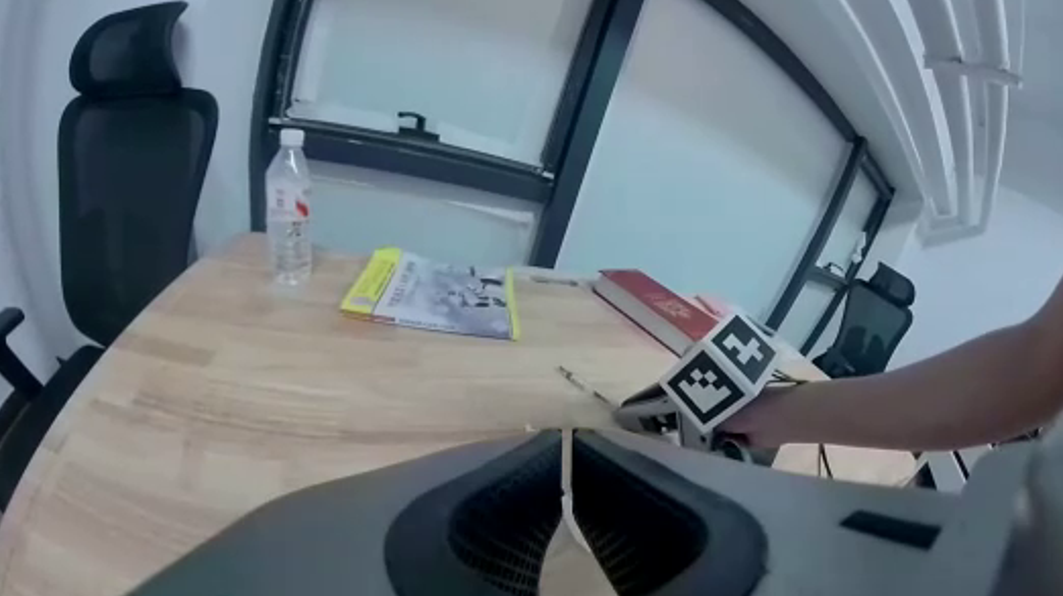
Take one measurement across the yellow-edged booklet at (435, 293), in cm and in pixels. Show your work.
Actual size ≈ 26.5 cm
Endpoints: (358, 280), (516, 308)
Size in pixels = √((516 - 358)² + (308 - 280)²) = 160 px
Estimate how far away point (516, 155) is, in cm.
94.4
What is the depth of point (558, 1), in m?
0.741
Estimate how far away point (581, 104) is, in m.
0.844
